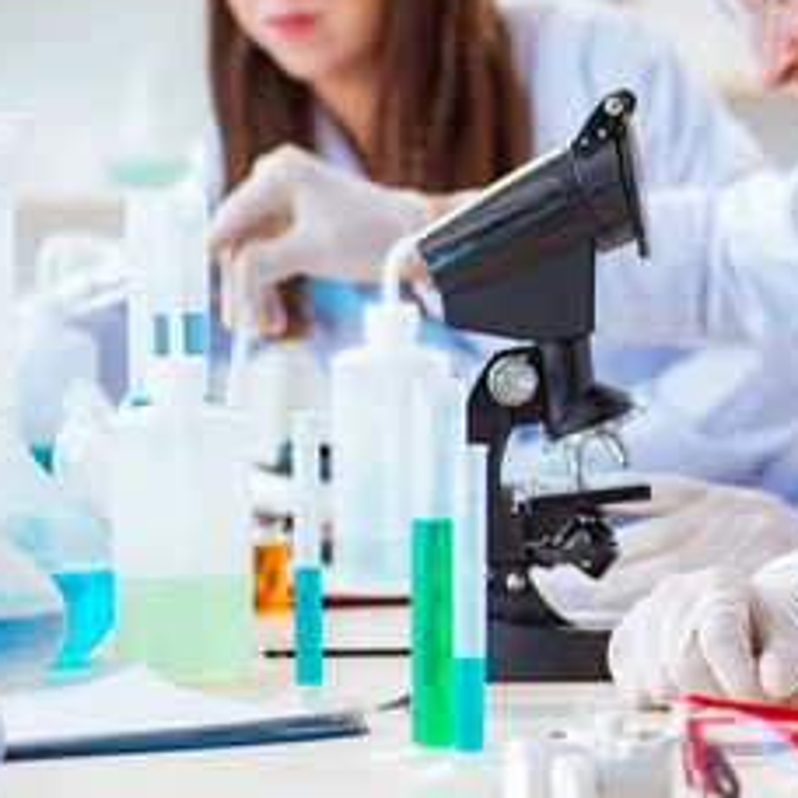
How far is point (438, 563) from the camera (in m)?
1.515
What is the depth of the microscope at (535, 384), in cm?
168.9
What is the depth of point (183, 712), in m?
1.552
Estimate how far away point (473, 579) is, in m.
1.504
